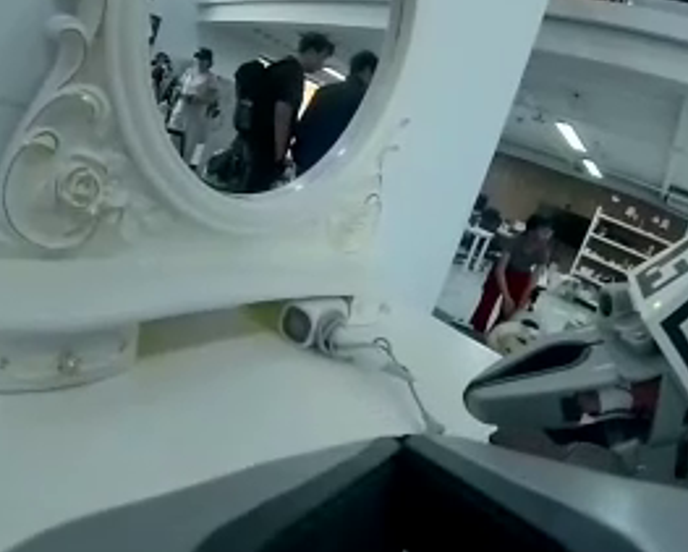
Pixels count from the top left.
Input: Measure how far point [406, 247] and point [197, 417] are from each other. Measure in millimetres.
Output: 751
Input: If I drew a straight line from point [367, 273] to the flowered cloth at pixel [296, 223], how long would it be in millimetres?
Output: can't see any flowered cloth
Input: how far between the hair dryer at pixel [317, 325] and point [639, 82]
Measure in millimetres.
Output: 3626
